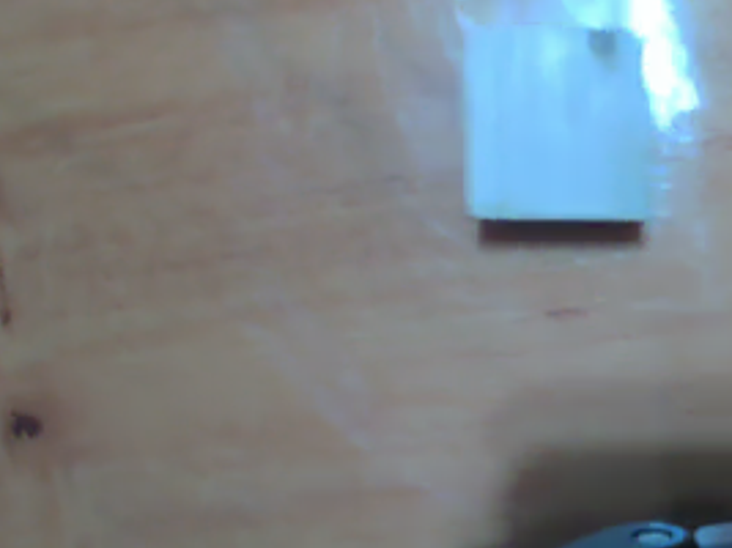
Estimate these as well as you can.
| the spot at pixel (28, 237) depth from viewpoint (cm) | 39 |
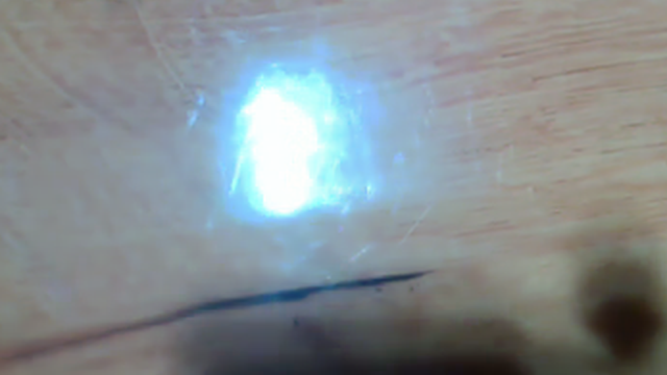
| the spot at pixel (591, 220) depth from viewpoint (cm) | 25 |
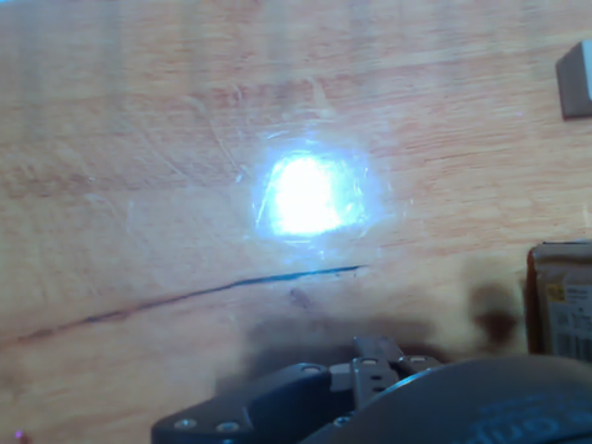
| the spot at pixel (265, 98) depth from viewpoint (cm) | 30 |
